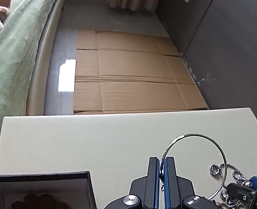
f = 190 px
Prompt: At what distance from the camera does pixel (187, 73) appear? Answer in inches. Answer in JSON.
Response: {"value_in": 44.0}

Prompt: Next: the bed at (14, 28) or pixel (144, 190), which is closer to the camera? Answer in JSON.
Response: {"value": "pixel (144, 190)"}

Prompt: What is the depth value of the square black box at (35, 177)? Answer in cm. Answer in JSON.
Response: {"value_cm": 13.6}

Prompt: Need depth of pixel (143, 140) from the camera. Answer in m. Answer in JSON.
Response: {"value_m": 0.245}

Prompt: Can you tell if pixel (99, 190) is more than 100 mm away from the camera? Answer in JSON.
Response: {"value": true}

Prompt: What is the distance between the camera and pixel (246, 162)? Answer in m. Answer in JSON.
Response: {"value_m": 0.249}

